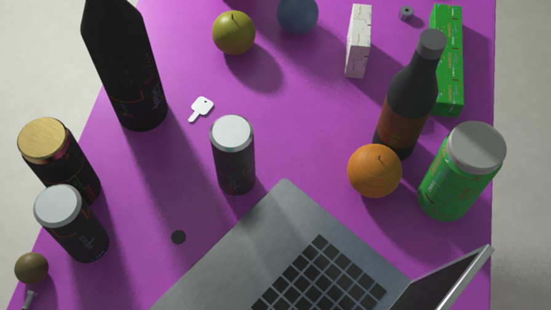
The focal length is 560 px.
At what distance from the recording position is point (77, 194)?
2.068 ft

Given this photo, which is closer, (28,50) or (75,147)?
(75,147)

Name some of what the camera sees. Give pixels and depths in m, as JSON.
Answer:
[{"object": "can", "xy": [71, 222], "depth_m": 0.620}, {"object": "jar", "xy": [461, 170], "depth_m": 0.643}, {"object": "ball", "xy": [297, 15], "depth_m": 0.861}, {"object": "box", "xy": [358, 40], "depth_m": 0.812}]

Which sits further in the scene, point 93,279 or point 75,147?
point 93,279

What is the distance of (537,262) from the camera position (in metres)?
1.516

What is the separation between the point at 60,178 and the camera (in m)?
0.676

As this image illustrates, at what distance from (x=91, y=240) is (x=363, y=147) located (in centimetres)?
36.4

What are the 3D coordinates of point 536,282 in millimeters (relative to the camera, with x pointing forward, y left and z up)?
(1490, -692, -336)

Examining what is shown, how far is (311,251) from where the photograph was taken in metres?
0.725

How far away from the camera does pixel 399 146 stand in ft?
2.505

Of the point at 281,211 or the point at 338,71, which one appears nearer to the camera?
the point at 281,211

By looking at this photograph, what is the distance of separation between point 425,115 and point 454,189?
99 millimetres

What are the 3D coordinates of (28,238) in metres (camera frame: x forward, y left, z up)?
(1.534, 0.673, -0.227)

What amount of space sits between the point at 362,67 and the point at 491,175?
0.282 meters

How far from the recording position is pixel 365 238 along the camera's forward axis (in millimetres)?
748

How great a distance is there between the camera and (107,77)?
2.337 ft

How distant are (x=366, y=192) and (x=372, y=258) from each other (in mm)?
84

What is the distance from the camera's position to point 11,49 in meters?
1.844
